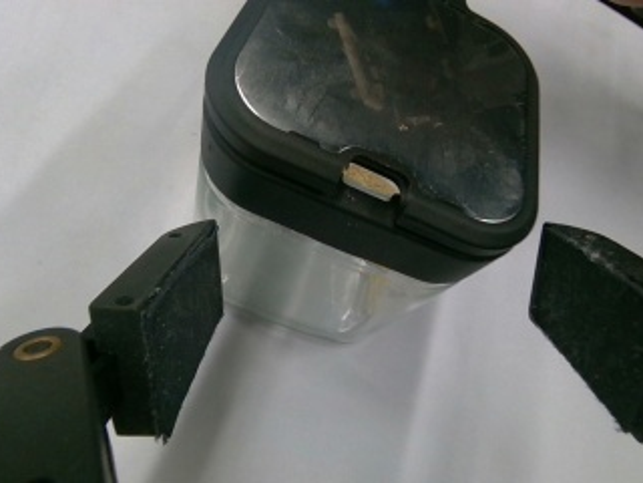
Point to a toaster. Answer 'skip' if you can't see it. skip
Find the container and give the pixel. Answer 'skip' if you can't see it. column 380, row 103
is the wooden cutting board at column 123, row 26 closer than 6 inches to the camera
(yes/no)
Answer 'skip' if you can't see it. skip
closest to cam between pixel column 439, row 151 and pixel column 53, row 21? Pixel column 439, row 151
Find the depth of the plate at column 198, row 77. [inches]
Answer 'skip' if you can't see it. skip
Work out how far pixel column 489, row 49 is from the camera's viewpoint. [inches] 4.7 inches
